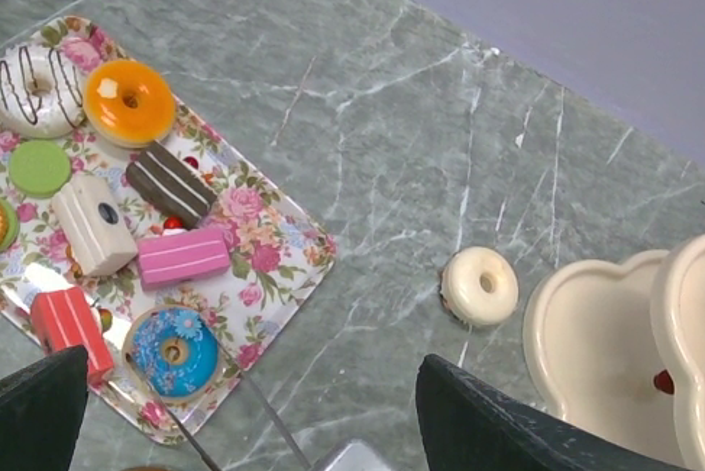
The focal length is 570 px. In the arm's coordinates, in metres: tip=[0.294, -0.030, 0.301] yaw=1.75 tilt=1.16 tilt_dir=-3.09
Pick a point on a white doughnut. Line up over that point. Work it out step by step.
White doughnut: at (35, 81)
Spot straight below the gripper: (149, 416)
Gap right in the picture: about -0.104 m
Gap up in the picture: about 0.238 m
Picture right, in the arm's axes = (cos(yaw), sin(yaw)) = (cos(1.75), sin(1.75)) = (-0.178, 0.984)
Picture up, in the arm's axes = (-sin(yaw), cos(yaw)) = (-0.984, -0.178)
Move = gap right * picture right + gap up * picture up = -0.104 * (-0.178, 0.984) + 0.238 * (-0.984, -0.178) = (-0.216, -0.145) m
New position = tip + move = (0.294, -0.030) + (-0.216, -0.145) = (0.078, -0.175) m
Distance to move = sqrt((-0.216)^2 + (-0.145)^2) = 0.260 m
Lined up before moving (within 0.02 m)? 0.260 >= 0.02, so no
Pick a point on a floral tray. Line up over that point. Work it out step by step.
Floral tray: at (283, 252)
Spot straight below the gripper: (149, 416)
Gap right in the picture: about 0.098 m
Gap up in the picture: about 0.135 m
Picture right, in the arm's axes = (cos(yaw), sin(yaw)) = (cos(1.75), sin(1.75)) = (-0.178, 0.984)
Picture up, in the arm's axes = (-sin(yaw), cos(yaw)) = (-0.984, -0.178)
Move = gap right * picture right + gap up * picture up = 0.098 * (-0.178, 0.984) + 0.135 * (-0.984, -0.178) = (-0.150, 0.072) m
New position = tip + move = (0.294, -0.030) + (-0.150, 0.072) = (0.144, 0.042) m
Distance to move = sqrt((-0.150)^2 + 0.072^2) = 0.166 m
Lined up before moving (within 0.02 m)? 0.166 >= 0.02, so no
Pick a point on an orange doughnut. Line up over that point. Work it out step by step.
Orange doughnut: at (128, 100)
Spot straight below the gripper: (149, 416)
Gap right in the picture: about -0.037 m
Gap up in the picture: about 0.239 m
Picture right, in the arm's axes = (cos(yaw), sin(yaw)) = (cos(1.75), sin(1.75)) = (-0.178, 0.984)
Picture up, in the arm's axes = (-sin(yaw), cos(yaw)) = (-0.984, -0.178)
Move = gap right * picture right + gap up * picture up = -0.037 * (-0.178, 0.984) + 0.239 * (-0.984, -0.178) = (-0.229, -0.079) m
New position = tip + move = (0.294, -0.030) + (-0.229, -0.079) = (0.065, -0.109) m
Distance to move = sqrt((-0.229)^2 + (-0.079)^2) = 0.242 m
Lined up before moving (within 0.02 m)? 0.242 >= 0.02, so no
